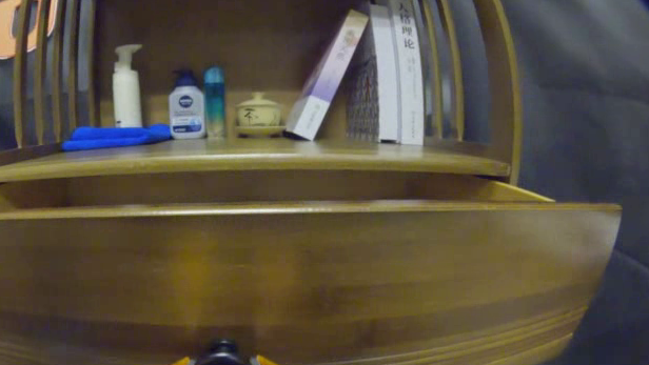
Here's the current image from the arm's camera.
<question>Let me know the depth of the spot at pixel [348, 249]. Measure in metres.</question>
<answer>0.130 m</answer>
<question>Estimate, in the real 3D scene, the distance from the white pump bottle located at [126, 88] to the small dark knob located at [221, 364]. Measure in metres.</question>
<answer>0.543 m</answer>
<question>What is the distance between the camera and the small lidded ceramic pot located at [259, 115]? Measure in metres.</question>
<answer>0.532 m</answer>
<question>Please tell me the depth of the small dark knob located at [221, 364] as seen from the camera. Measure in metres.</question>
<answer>0.106 m</answer>
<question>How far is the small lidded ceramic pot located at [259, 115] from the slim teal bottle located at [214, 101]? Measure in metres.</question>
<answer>0.090 m</answer>
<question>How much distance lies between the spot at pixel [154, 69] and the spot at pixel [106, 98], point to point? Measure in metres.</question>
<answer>0.112 m</answer>
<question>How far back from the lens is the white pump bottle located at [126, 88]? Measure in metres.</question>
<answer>0.482 m</answer>
